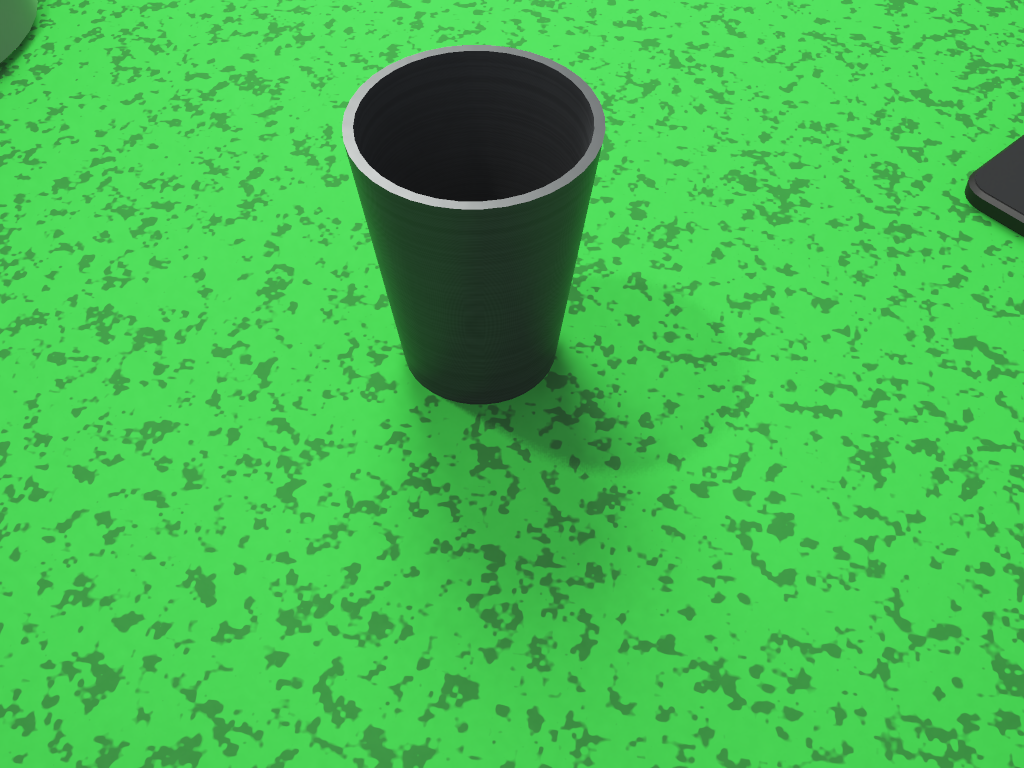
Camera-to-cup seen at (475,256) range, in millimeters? 318 mm
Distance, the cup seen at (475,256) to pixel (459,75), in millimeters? 65 mm
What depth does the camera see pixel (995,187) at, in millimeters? 433 mm
